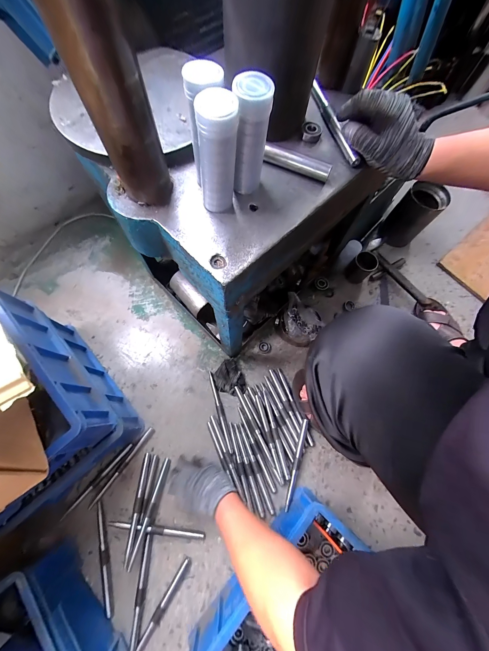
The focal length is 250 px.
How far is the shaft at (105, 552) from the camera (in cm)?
57.0
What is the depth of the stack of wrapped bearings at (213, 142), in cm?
29.5
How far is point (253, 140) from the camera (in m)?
0.29
